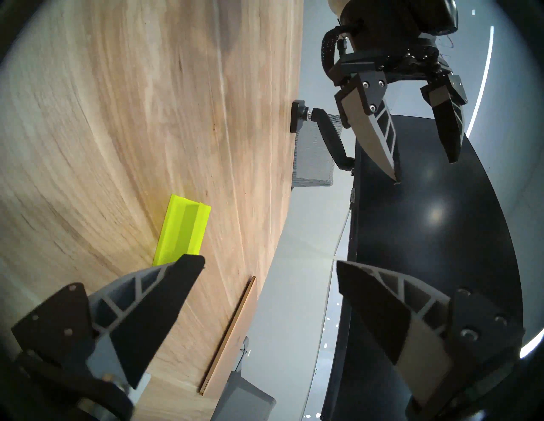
1. What's the depth of the spot at pixel (x=171, y=140) in this frame? No need to be exact.
19 cm
2. Measure how far the spot at pixel (x=114, y=292) and the spot at pixel (x=384, y=13) are from each other. No need to be exact.
25 cm
3. Which is further off, the spot at pixel (x=400, y=214) or the spot at pixel (x=66, y=213)?
The spot at pixel (x=400, y=214)
4. So how far away from us is the spot at pixel (x=114, y=292) in this picture? No need to be exact.
7 cm
5. Distance of the spot at pixel (x=400, y=214) relative to the spot at pixel (x=66, y=213)? No need to be exact.
49 cm
